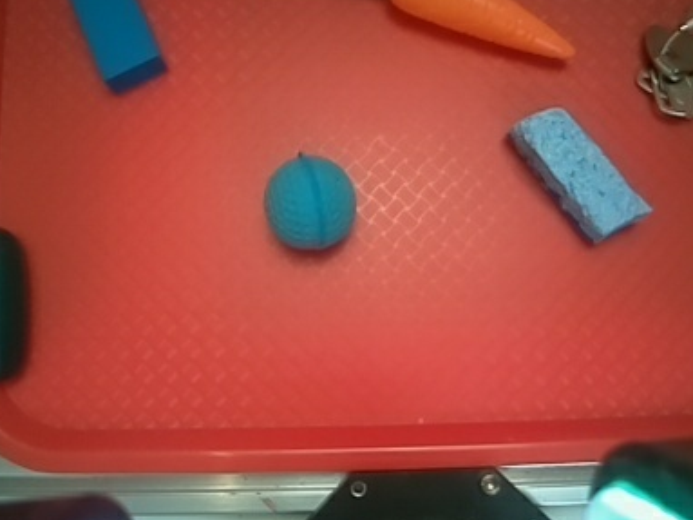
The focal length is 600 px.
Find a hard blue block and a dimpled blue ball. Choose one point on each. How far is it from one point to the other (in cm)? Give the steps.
Hard blue block: at (116, 24), depth ≈ 27.4 cm
Dimpled blue ball: at (310, 202), depth ≈ 25.3 cm
Gap across the image ≈ 13.1 cm
Depth gap = 27.4 − 25.3 = 2.1 cm
Distance = √(gap across the image² + depth gap²) = √(13.1² + 2.1²) = 13.3 cm
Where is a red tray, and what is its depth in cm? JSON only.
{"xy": [371, 370], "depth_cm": 28.1}
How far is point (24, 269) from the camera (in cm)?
27.1
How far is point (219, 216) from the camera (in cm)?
28.1
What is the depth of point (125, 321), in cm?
27.7
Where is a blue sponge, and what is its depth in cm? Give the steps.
Pixel: (581, 174)
Edges: (528, 116), (623, 228)
Size in pixels = √((623 − 528)² + (228 − 116)²) = 147 px
True size ≈ 6.6 cm
Distance from the camera = focal length × true size / size in pixels = 600 × 6.6 / 147 = 26.9 cm
